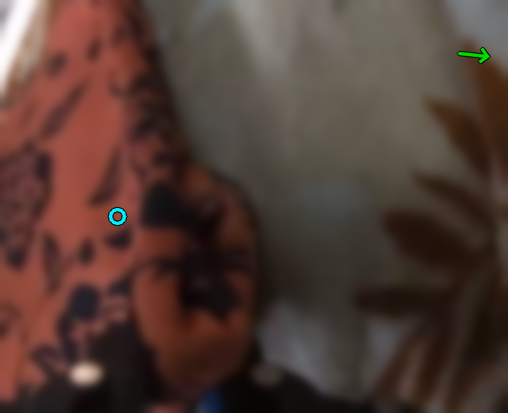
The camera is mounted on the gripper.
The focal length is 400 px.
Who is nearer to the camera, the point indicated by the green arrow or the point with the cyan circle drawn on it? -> point indicated by the green arrow
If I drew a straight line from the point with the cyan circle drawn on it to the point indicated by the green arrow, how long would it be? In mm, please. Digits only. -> 127
